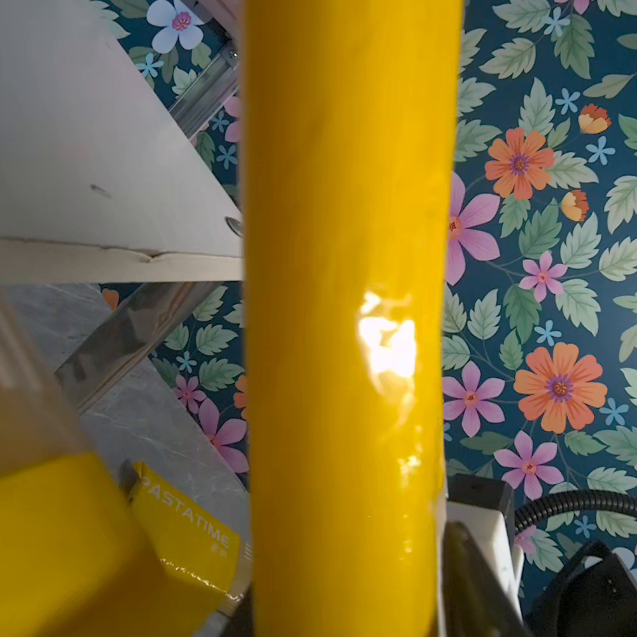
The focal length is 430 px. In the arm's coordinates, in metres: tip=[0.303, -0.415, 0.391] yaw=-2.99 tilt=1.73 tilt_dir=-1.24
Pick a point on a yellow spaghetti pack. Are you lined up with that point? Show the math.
Yellow spaghetti pack: pixel (348, 182)
Spot straight below the gripper: (297, 614)
Offset right in the image ≈ -0.056 m, ignoring height (the point only appears right of the landing spot because of the viewpoint)
Offset up in the image ≈ -0.032 m, ignoring height (the point only appears above the landing spot because of the viewpoint)
Image right, in the arm's axes = (cos(yaw), sin(yaw)) = (cos(-2.99), sin(-2.99)) = (-0.989, -0.151)
Image up, in the arm's axes = (-sin(yaw), cos(yaw)) = (0.151, -0.989)
Move = offset right · image right + offset up · image up = -0.056 · (-0.989, -0.151) + (-0.032) · (0.151, -0.989) = (0.051, 0.040) m
Goal = tip + move = (0.303, -0.415) + (0.051, 0.040) = (0.354, -0.375) m
Distance to move = √(0.051² + 0.040²) = 0.065 m
Lined up (within 0.02 m)? 0.065 ≥ 0.02, so no
